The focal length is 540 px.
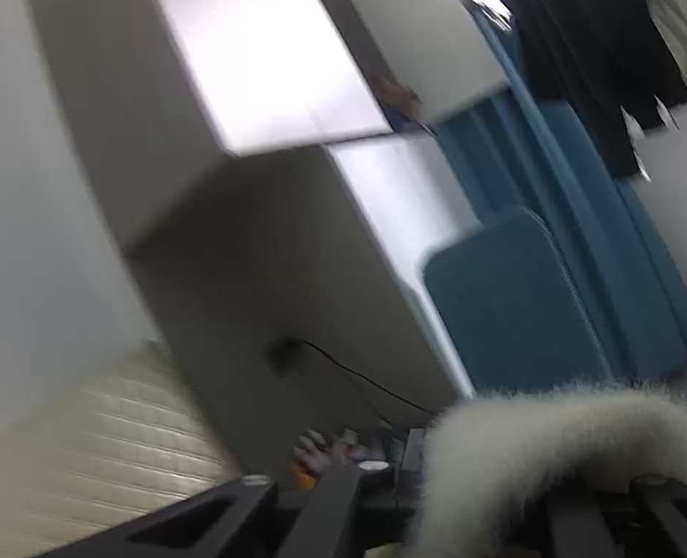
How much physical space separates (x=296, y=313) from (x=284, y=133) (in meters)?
0.55

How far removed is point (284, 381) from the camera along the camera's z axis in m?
1.63

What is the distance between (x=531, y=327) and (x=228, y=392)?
83.7 centimetres

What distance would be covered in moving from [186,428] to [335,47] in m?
1.28

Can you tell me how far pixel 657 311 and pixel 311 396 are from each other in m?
1.38

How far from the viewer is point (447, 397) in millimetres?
1449

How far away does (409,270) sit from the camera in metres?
1.51

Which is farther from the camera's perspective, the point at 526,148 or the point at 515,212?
the point at 526,148

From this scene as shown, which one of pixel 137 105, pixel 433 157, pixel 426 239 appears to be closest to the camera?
pixel 137 105

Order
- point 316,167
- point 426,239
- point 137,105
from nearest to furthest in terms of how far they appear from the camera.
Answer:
point 137,105 → point 316,167 → point 426,239

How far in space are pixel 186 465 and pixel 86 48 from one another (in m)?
1.10

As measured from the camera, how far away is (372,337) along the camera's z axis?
150.3 centimetres

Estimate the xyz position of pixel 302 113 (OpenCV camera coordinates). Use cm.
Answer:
(-12.1, -44.3, 140.0)

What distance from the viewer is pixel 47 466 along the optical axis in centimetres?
96.0

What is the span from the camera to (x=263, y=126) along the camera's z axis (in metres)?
1.24

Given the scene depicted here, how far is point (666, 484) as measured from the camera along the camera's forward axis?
0.250ft

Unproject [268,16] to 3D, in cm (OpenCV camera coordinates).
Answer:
(-24.9, -77.4, 145.3)

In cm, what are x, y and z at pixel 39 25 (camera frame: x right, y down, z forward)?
(-96.8, -77.5, 132.2)

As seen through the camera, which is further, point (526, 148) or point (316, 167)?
point (526, 148)

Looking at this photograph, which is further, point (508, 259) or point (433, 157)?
point (433, 157)

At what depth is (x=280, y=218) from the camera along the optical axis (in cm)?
153.9

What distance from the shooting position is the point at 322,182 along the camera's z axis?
1.45 meters

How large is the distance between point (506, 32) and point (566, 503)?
6.847ft
